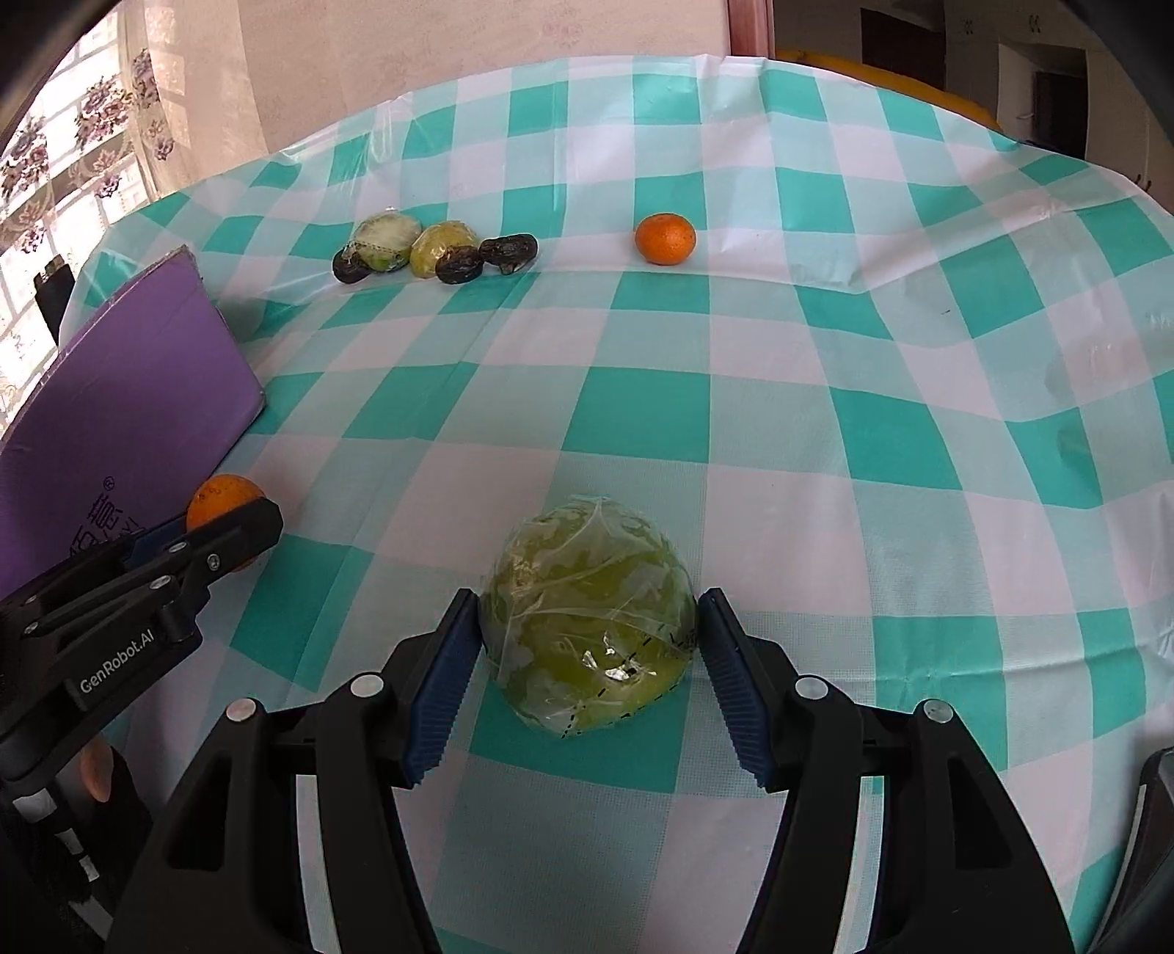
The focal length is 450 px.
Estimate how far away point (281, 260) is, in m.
0.324
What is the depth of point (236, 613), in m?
0.138
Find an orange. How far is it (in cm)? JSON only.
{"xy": [666, 240], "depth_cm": 26.1}
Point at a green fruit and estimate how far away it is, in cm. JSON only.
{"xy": [588, 610], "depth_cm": 9.5}
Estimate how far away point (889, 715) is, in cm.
6.4
